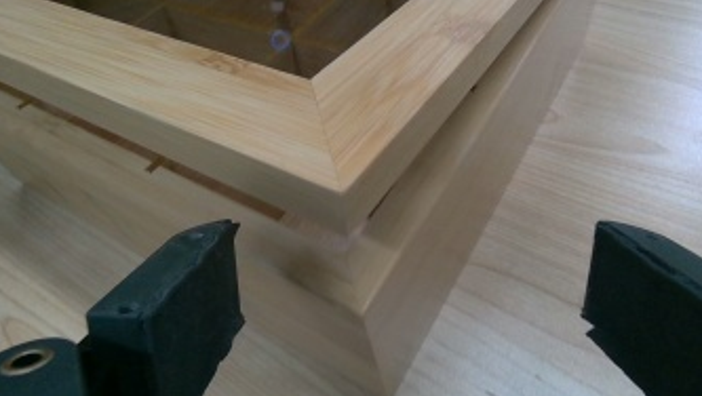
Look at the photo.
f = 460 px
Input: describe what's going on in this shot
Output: a light wooden box with a framed, see-through lid sits on a pale wood-grain surface. the lid isn't sitting flush, so there's a gap between it and the box below. two dark gripper fingers reach in from the bottom left and right, on either side of the box's corner.
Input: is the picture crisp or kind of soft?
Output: kind of soft and slightly grainy
Input: How far is pixel (138,293) from me, looking through this camera?
Output: 6.6 centimeters
Input: How far does pixel (578,186) lie from the point of view of this shot?
Output: 20.0 centimeters
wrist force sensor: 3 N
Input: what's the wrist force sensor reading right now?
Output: the wrist force sensor reads 3 N.
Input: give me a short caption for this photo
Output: an open gripper at the corner of a wooden box with its lid slightly raised.
Input: How far back from the lens is the lid @ (142,102)?
Output: 10.0 centimeters
